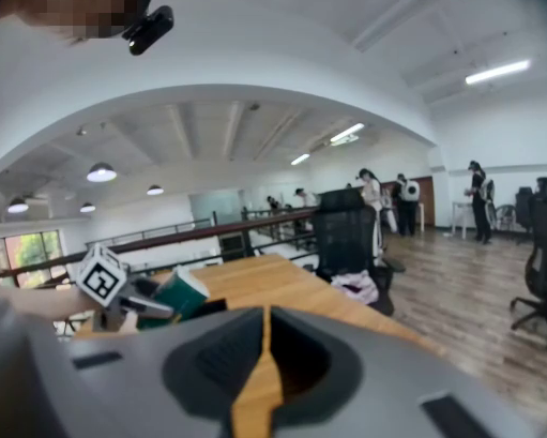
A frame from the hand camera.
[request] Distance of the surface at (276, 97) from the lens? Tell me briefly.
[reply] Roughly 1.37 meters from the viewpoint.
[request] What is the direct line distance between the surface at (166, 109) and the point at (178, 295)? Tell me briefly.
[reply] ~4.29 meters
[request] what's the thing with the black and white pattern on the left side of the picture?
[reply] it's a cube-shaped marker with black and white square patterns on its faces.
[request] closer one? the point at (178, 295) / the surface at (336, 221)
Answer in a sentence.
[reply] I'd say the point at (178, 295).
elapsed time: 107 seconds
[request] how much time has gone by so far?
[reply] 107 seconds
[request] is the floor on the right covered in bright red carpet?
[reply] no, it's brownish wood-look flooring
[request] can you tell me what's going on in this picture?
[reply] it's a wide-angle view from a gripper over a wooden table in a big white room, with office chairs and several people standing in the background.
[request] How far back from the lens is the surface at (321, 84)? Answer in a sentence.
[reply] Its depth is about 1.41 meters.
